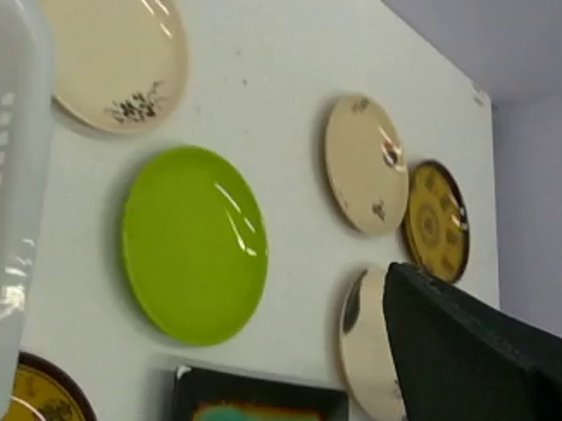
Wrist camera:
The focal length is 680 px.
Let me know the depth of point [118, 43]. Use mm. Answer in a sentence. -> The depth of point [118, 43] is 479 millimeters.
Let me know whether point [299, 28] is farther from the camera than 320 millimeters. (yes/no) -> yes
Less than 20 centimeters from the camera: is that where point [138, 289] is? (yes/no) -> no
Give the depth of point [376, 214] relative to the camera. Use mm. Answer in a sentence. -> Along the camera's viewing axis, point [376, 214] is 724 millimeters out.
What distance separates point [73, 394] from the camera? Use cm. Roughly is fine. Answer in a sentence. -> The camera is separated from point [73, 394] by 40 centimeters.
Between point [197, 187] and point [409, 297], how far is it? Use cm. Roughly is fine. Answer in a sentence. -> The distance of point [409, 297] from point [197, 187] is about 40 centimeters.
